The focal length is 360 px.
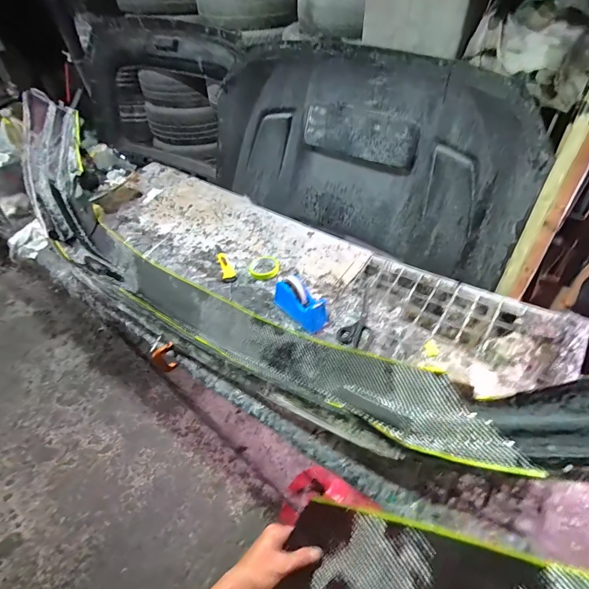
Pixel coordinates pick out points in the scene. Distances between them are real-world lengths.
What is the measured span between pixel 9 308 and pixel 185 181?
1.665 m

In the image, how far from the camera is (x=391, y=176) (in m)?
1.776

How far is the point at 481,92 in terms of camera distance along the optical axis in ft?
4.353

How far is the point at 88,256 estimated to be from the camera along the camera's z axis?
1.169 meters

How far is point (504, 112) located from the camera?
4.290 feet

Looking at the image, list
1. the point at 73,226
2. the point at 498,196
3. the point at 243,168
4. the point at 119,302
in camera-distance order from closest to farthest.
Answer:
the point at 119,302
the point at 73,226
the point at 498,196
the point at 243,168

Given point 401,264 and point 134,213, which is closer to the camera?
point 401,264

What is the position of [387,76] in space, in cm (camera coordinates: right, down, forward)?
(39.9, -92.8, 153.7)

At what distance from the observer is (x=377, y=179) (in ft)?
6.013

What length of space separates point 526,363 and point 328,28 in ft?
6.009

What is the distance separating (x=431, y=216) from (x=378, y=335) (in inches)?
39.30

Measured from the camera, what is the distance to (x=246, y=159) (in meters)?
2.172

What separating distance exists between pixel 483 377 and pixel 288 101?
5.640ft

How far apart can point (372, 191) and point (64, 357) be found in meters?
1.980

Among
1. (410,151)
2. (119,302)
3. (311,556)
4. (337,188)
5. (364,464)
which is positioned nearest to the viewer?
(311,556)

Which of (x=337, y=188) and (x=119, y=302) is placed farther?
(x=337, y=188)

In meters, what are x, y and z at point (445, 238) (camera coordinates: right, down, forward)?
(0.718, -0.263, 1.694)

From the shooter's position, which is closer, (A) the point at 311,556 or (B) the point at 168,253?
(A) the point at 311,556

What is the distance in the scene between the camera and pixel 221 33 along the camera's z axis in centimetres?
195.0

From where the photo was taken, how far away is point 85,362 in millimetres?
2037

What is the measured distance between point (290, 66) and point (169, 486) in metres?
2.015

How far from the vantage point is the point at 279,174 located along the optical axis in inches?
82.83

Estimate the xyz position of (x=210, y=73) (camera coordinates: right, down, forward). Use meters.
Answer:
(-0.525, -1.378, 2.256)
